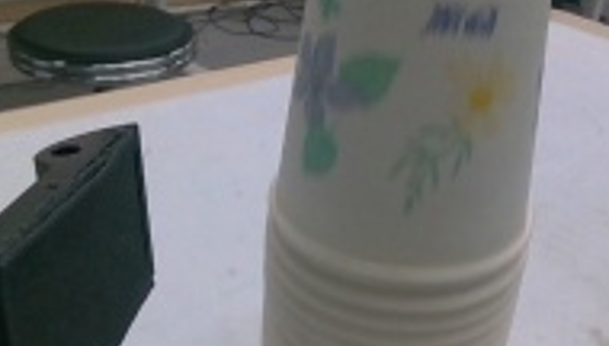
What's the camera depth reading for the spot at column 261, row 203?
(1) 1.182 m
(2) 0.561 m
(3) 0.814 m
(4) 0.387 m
(4)
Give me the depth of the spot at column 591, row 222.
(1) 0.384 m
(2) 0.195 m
(1)
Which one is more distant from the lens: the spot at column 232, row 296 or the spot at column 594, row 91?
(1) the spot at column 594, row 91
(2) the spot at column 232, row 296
(1)
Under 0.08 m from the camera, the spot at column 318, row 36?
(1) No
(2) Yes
(1)
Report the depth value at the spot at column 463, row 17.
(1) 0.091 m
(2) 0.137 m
(2)
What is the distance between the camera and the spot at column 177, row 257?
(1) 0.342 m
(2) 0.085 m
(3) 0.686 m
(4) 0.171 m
(1)
